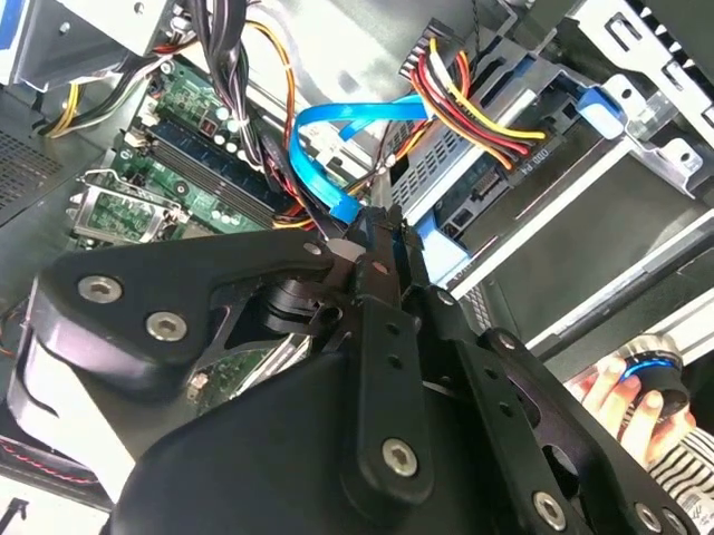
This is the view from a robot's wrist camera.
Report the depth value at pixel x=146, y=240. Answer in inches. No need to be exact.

It's 14 in away.

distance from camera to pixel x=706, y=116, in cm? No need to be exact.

It's 14 cm away.

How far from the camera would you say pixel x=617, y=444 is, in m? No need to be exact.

It's about 0.09 m away.

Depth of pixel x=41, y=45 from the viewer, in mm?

It's roughly 154 mm from the lens.

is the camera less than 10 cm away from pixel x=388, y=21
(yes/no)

no

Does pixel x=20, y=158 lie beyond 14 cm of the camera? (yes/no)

yes

